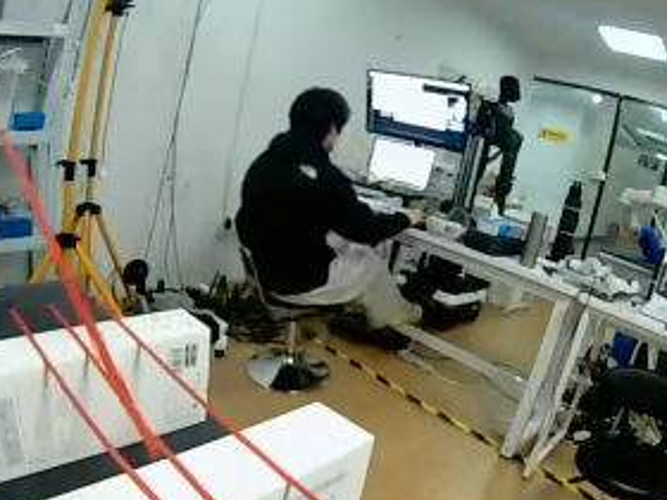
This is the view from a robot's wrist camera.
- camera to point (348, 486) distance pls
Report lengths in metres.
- ~0.35 m.
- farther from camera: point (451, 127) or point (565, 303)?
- Point (451, 127).
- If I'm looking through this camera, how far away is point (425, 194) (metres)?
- ~2.53 m.
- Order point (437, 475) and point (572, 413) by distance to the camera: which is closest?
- Point (437, 475).
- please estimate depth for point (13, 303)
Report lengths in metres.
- ~0.69 m.
